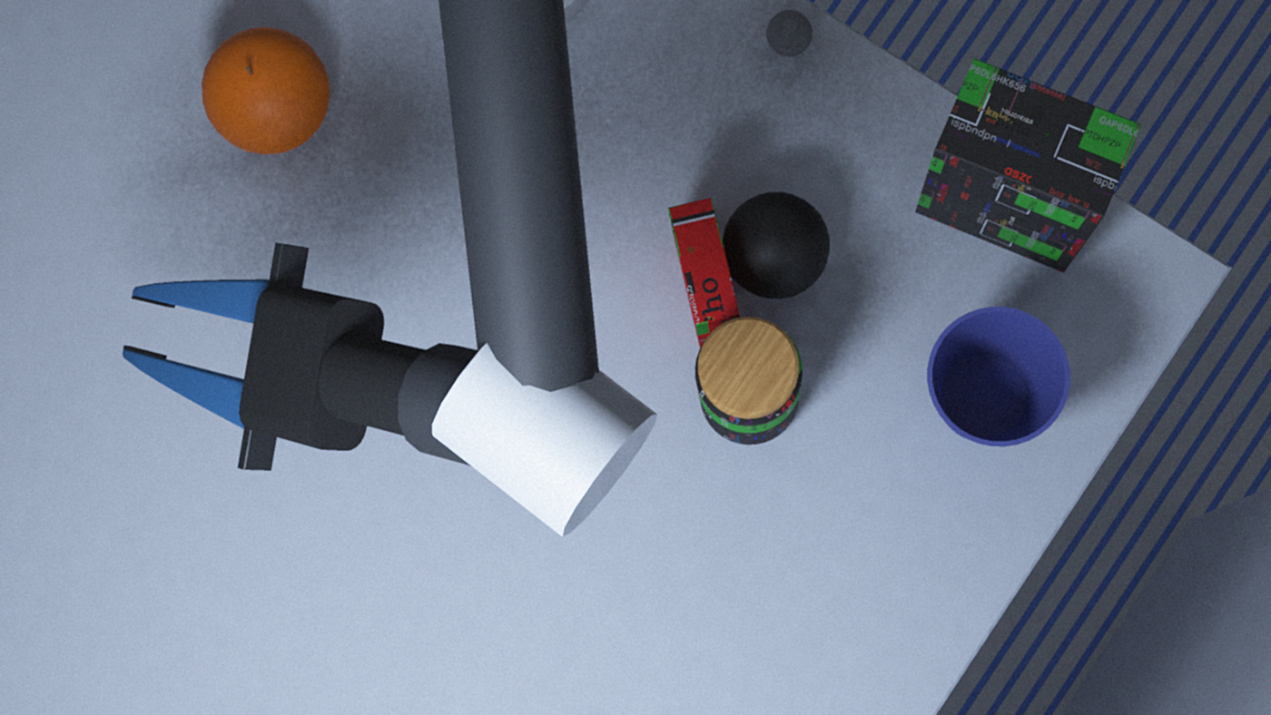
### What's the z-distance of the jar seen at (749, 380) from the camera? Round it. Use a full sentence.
The jar seen at (749, 380) sits 1.1 m from the camera.

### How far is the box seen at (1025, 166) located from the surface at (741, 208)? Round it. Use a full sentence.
The vector from the box seen at (1025, 166) to the surface at (741, 208) has a length of 0.2 m.

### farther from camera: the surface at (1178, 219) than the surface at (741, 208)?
yes

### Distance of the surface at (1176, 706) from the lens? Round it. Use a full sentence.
The z-distance from the camera to the surface at (1176, 706) is 1.5 m.

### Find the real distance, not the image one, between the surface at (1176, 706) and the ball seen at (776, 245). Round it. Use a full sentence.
The segment joining the surface at (1176, 706) and the ball seen at (776, 245) has a length of 0.6 m.

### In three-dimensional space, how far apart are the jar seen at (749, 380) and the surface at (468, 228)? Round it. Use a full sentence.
The Euclidean distance from the jar seen at (749, 380) to the surface at (468, 228) measures 0.3 m.

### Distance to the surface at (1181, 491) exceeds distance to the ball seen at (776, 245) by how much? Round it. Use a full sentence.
Subtracting the depth of the ball seen at (776, 245) from that of the surface at (1181, 491) gives 0.9 m.

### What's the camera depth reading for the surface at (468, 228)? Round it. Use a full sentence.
Along the camera's viewing axis, the surface at (468, 228) is 0.9 m out.

